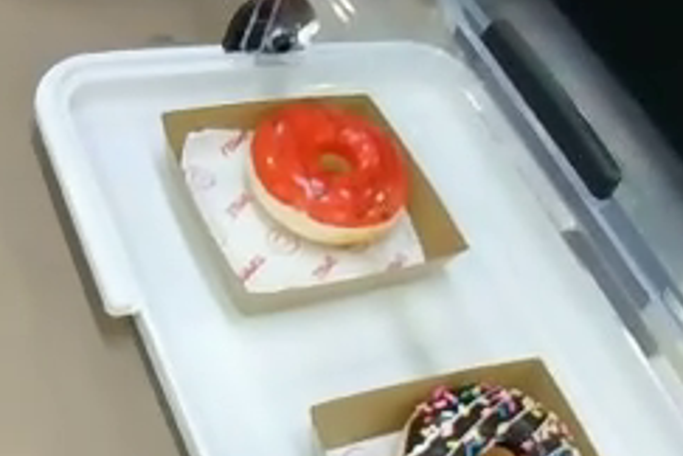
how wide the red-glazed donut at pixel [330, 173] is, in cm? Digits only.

9.0

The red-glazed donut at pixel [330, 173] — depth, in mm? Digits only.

570

